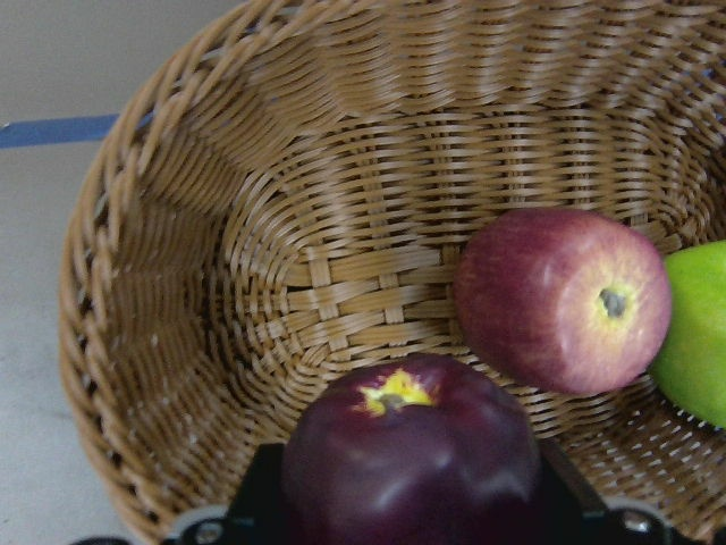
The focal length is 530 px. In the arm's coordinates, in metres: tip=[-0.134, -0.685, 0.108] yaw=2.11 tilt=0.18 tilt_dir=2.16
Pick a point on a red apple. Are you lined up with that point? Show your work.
Red apple: pixel (562, 298)
Where the gripper would land: (404, 462)
Offset right in the image ≈ 0.062 m
Offset up in the image ≈ 0.045 m
Image right, in the arm's axes = (cos(yaw), sin(yaw)) = (cos(2.11), sin(2.11)) = (-0.513, 0.858)
Image up, in the arm's axes = (-sin(yaw), cos(yaw)) = (-0.858, -0.513)
Move = offset right * image right + offset up * image up = 0.062 * (-0.513, 0.858) + 0.045 * (-0.858, -0.513) = (-0.070, 0.030) m
Target = tip + move = (-0.134, -0.685) + (-0.070, 0.030) = (-0.204, -0.655) m
Length of the move = sqrt((-0.070)^2 + 0.030^2) = 0.076 m
Lined up (within 0.02 m)? 0.076 >= 0.02, so no
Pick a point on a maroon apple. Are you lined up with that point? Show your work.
Maroon apple: pixel (408, 455)
Where the gripper would land: (404, 462)
Offset right in the image ≈ -0.006 m
Offset up in the image ≈ 0.017 m
Image right, in the arm's axes = (cos(yaw), sin(yaw)) = (cos(2.11), sin(2.11)) = (-0.513, 0.858)
Image up, in the arm's axes = (-sin(yaw), cos(yaw)) = (-0.858, -0.513)
Move = offset right * image right + offset up * image up = -0.006 * (-0.513, 0.858) + 0.017 * (-0.858, -0.513) = (-0.012, -0.014) m
Target = tip + move = (-0.134, -0.685) + (-0.012, -0.014) = (-0.146, -0.699) m
Length of the move = sqrt((-0.012)^2 + (-0.014)^2) = 0.018 m
Lined up (within 0.02 m)? 0.018 < 0.02, so yes
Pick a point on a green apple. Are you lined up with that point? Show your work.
Green apple: pixel (698, 334)
Where the gripper would land: (404, 462)
Offset right in the image ≈ 0.132 m
Offset up in the image ≈ 0.024 m
Image right, in the arm's axes = (cos(yaw), sin(yaw)) = (cos(2.11), sin(2.11)) = (-0.513, 0.858)
Image up, in the arm's axes = (-sin(yaw), cos(yaw)) = (-0.858, -0.513)
Move = offset right * image right + offset up * image up = 0.132 * (-0.513, 0.858) + 0.024 * (-0.858, -0.513) = (-0.088, 0.101) m
Target = tip + move = (-0.134, -0.685) + (-0.088, 0.101) = (-0.222, -0.584) m
Length of the move = sqrt((-0.088)^2 + 0.101^2) = 0.134 m
Lined up (within 0.02 m)? 0.134 >= 0.02, so no
